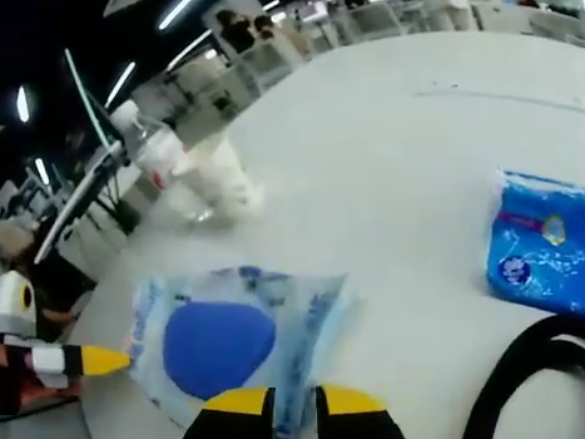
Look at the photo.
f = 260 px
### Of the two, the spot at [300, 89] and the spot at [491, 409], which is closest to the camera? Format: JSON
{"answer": "spot at [491, 409]"}

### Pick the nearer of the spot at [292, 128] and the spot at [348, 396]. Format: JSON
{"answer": "spot at [348, 396]"}

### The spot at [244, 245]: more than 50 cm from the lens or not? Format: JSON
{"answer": false}

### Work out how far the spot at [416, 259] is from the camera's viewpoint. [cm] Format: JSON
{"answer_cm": 15.3}

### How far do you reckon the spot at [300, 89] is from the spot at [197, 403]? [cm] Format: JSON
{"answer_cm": 61.4}

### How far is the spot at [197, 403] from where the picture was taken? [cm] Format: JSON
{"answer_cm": 14.0}

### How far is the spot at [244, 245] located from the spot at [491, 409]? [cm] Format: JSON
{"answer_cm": 22.8}

